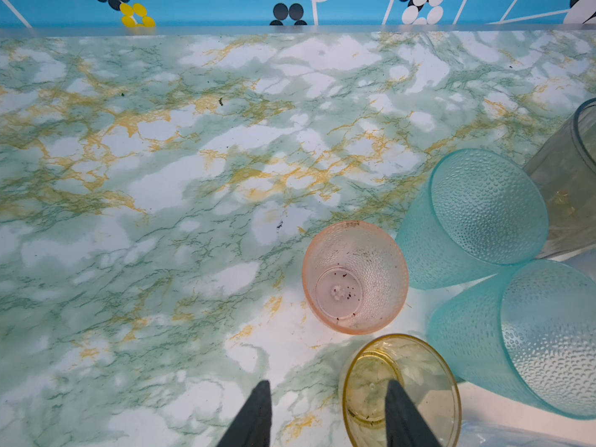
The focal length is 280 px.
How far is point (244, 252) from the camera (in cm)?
26.8
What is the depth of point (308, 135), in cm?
32.1
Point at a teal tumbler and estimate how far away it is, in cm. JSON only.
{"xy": [467, 240], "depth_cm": 17.0}
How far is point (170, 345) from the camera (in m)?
0.234
